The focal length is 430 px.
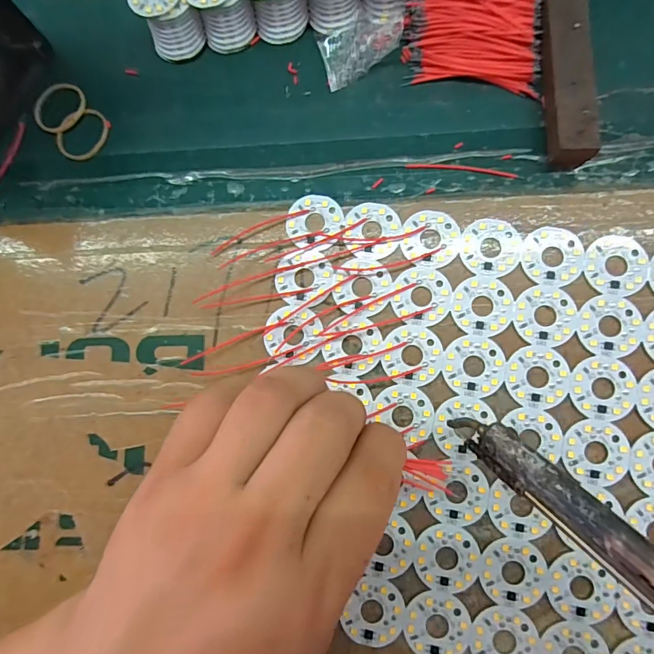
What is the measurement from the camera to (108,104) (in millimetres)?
254

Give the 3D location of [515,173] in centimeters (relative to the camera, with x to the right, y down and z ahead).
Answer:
(10.1, -8.2, 23.0)

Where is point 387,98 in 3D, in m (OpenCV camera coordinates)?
(0.034, -0.128, 0.242)

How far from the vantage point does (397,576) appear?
0.673 ft

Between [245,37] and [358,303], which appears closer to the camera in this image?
[358,303]

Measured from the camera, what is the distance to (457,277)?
0.221 meters

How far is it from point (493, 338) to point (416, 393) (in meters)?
0.048

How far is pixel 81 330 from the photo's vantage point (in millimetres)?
234

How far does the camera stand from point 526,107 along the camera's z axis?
0.234m

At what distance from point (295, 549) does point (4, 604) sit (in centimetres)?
19.5

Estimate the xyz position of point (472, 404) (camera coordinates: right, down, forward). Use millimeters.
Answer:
(72, 38, 212)

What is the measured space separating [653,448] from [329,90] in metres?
0.248

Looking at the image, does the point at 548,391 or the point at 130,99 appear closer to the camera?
the point at 548,391

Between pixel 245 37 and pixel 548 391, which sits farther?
pixel 245 37

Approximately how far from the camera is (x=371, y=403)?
0.216m

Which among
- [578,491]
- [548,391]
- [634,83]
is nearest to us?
[578,491]

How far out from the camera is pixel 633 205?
0.220m

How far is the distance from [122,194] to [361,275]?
145 mm

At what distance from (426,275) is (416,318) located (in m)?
0.023

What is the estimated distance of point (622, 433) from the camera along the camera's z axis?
205mm

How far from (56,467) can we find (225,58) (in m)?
0.248

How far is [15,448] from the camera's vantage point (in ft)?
0.757

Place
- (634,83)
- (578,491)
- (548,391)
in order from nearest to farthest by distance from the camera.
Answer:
(578,491)
(548,391)
(634,83)
